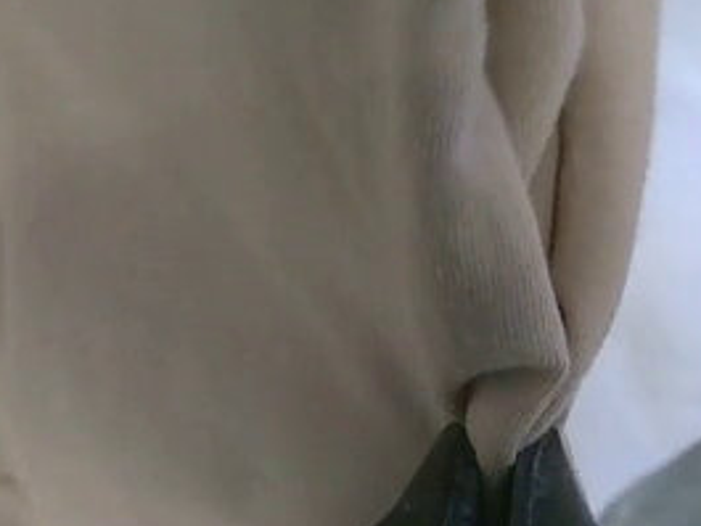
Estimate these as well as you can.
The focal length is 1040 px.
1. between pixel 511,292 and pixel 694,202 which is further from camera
pixel 694,202
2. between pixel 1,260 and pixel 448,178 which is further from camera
pixel 1,260
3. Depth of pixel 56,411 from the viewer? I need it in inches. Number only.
7.6
